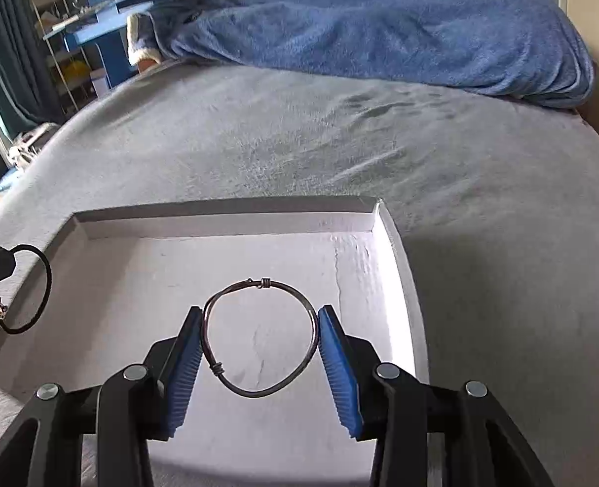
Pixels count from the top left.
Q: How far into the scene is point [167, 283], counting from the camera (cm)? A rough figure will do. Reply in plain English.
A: Depth: 22 centimetres.
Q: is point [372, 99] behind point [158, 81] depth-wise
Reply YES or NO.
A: NO
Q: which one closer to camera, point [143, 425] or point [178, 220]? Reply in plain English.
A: Point [143, 425], by the look of it.
